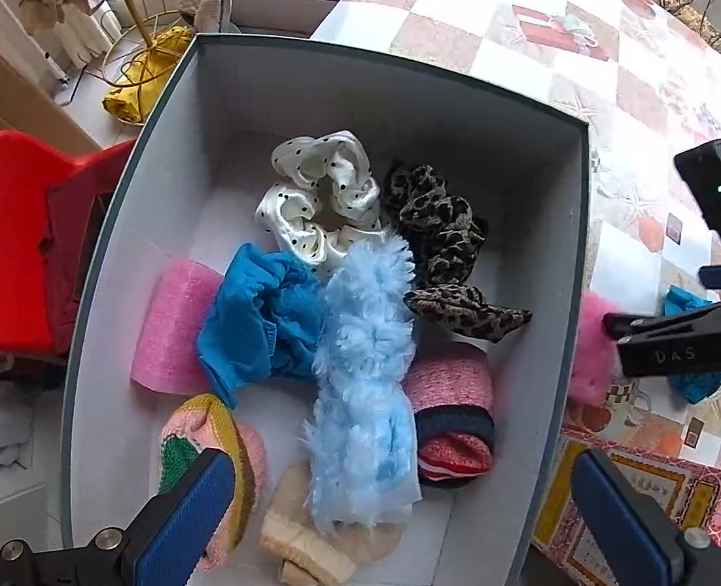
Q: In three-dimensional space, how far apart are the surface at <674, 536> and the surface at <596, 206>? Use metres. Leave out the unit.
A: 0.268
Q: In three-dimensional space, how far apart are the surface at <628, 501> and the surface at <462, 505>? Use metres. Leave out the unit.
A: 0.164
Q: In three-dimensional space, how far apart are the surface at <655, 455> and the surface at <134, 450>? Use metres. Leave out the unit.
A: 0.278
